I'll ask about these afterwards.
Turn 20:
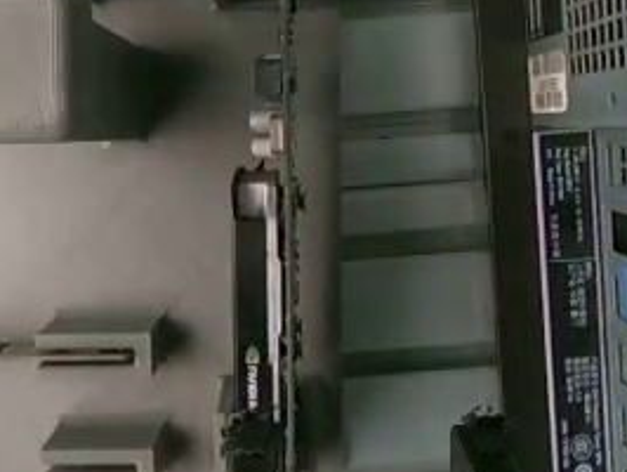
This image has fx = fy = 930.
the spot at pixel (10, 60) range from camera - 160 millimeters
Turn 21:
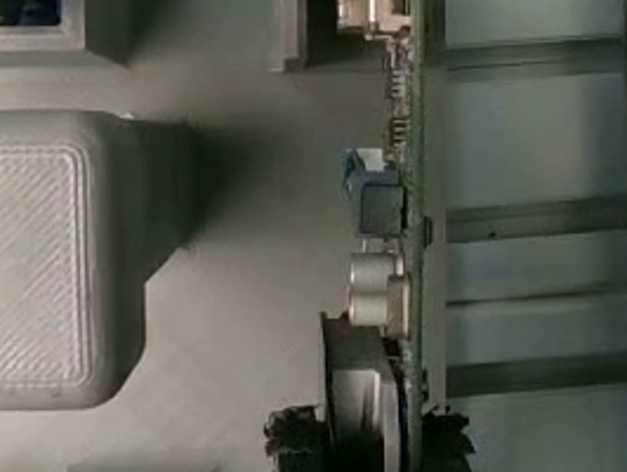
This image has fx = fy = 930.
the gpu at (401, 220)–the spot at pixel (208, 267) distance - 84 millimeters
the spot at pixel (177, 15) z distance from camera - 221 millimeters
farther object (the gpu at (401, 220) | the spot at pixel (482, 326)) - the spot at pixel (482, 326)
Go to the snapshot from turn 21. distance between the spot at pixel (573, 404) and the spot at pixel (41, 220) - 184 millimeters
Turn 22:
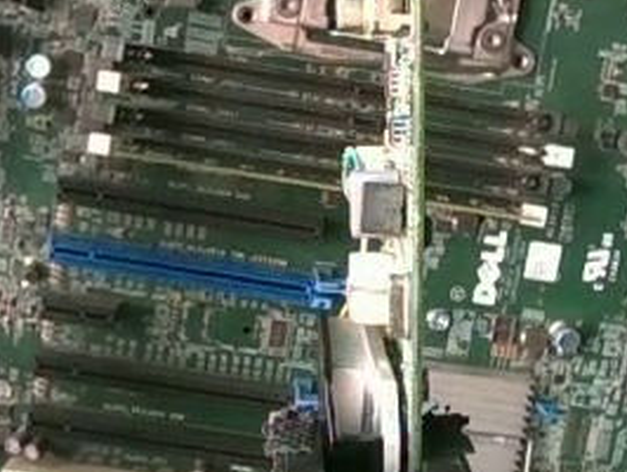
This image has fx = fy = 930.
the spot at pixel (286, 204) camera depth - 317 millimeters
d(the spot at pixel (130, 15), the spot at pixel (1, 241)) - 90 millimeters
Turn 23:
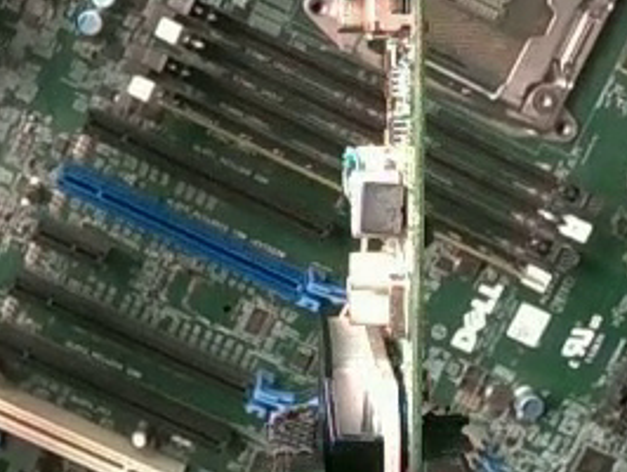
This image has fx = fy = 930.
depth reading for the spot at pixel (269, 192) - 315 millimeters
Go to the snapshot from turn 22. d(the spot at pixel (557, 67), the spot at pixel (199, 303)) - 147 millimeters
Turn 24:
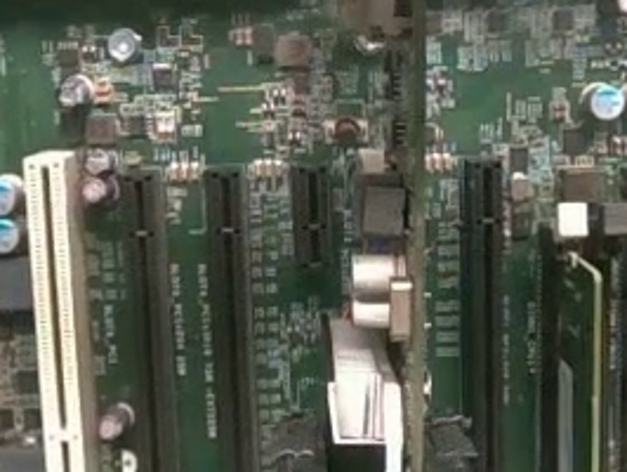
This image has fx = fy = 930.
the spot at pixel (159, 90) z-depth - 221 millimeters
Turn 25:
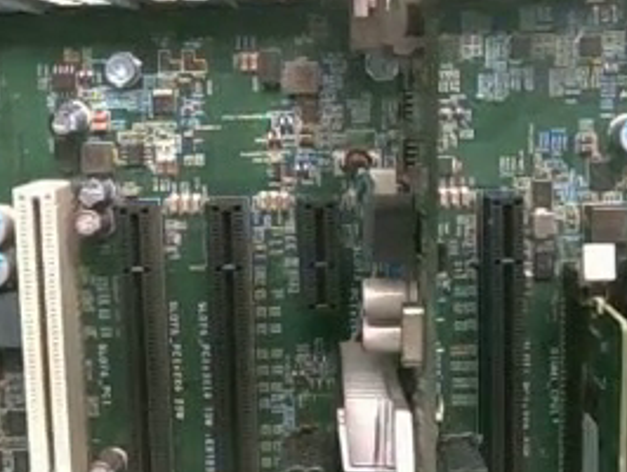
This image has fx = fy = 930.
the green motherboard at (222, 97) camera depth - 208 millimeters
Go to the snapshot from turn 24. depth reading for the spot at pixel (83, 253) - 225 millimeters
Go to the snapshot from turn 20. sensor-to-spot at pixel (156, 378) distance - 310 millimeters
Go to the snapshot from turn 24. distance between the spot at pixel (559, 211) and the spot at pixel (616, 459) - 70 millimeters
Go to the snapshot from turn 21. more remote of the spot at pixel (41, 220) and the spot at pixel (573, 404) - the spot at pixel (573, 404)
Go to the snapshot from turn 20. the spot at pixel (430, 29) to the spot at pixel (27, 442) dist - 190 millimeters
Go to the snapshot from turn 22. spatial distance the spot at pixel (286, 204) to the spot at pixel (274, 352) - 53 millimeters
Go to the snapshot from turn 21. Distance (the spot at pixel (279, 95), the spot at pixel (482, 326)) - 77 millimeters
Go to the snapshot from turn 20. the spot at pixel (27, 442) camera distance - 311 millimeters
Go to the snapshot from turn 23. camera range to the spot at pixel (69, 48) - 309 millimeters
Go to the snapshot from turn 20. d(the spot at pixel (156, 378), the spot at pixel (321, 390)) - 55 millimeters
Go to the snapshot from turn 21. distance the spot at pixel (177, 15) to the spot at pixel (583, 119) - 103 millimeters
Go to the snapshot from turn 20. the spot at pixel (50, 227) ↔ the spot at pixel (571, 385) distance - 176 millimeters
